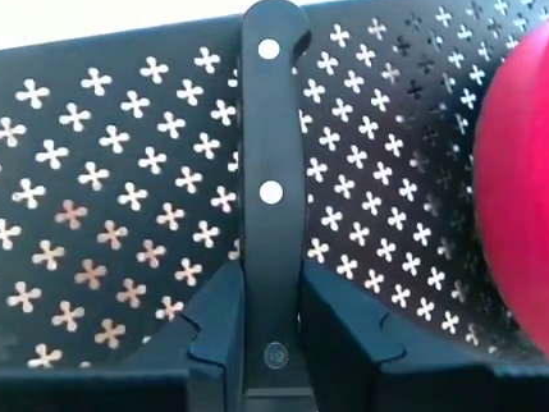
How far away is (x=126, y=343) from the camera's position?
3.93 inches

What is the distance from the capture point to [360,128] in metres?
0.137

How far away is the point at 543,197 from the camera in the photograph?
0.387 feet

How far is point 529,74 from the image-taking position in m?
0.131

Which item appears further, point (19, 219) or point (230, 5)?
point (230, 5)

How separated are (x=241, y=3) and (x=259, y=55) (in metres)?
0.193

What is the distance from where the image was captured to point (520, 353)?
0.154 metres

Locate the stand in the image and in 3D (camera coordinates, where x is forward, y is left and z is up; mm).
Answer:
(49, 205), at (96, 55, 0)

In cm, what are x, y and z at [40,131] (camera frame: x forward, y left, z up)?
(9.6, 5.7, 1.8)

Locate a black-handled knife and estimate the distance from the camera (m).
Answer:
[270,127], 0.107 m

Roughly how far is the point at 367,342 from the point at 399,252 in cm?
7.6

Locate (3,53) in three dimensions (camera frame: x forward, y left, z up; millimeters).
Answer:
(94, 66, 37)

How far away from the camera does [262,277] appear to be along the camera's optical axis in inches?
3.92

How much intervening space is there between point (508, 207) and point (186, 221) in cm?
9.5

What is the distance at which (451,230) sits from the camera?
0.147 metres

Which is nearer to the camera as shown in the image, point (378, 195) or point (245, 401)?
point (245, 401)

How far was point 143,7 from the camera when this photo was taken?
0.249m

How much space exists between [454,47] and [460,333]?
102mm
